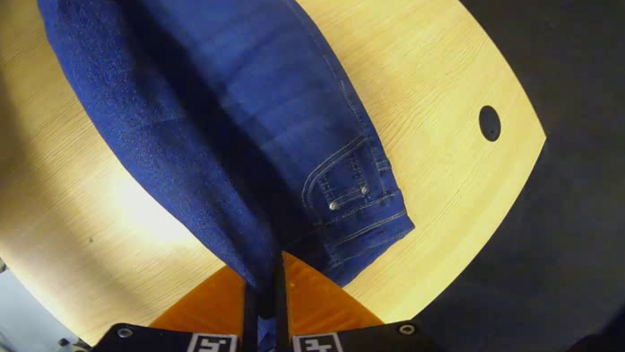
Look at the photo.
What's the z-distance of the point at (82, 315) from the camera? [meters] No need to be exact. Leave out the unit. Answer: 0.20
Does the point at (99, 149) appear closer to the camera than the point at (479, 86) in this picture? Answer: Yes.
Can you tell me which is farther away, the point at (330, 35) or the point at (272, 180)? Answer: point at (330, 35)
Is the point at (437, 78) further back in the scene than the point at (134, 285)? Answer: Yes.
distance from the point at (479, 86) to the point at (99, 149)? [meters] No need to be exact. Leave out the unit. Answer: 0.46
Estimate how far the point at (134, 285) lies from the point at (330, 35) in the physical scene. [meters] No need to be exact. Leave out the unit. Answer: 0.34
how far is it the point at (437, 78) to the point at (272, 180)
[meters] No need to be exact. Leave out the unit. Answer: 0.24
